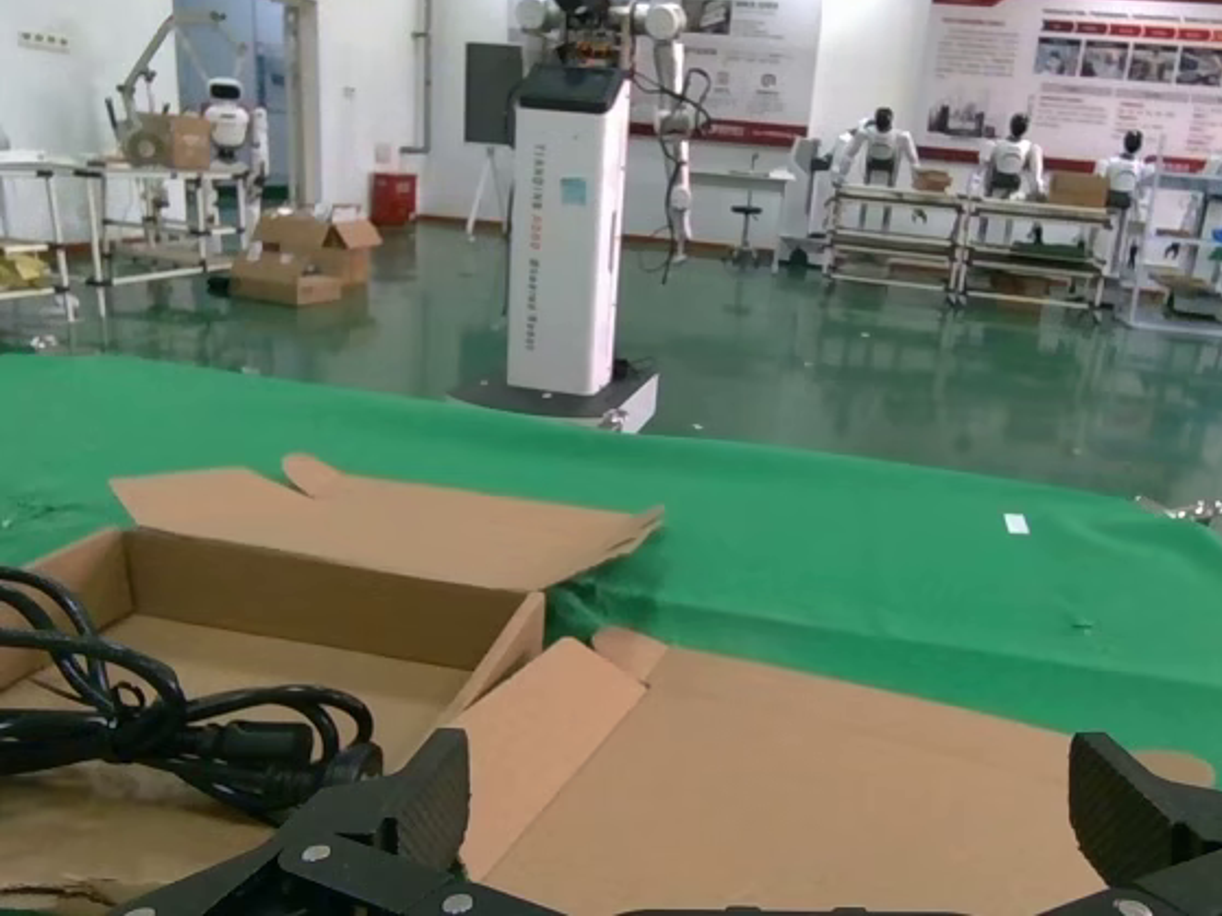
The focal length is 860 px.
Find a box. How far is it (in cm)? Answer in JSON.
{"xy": [1072, 189], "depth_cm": 585.7}
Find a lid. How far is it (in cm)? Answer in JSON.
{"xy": [396, 527], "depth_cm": 59.4}
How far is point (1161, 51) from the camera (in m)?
5.866
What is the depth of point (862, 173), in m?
6.072
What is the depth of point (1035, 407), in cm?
385.0
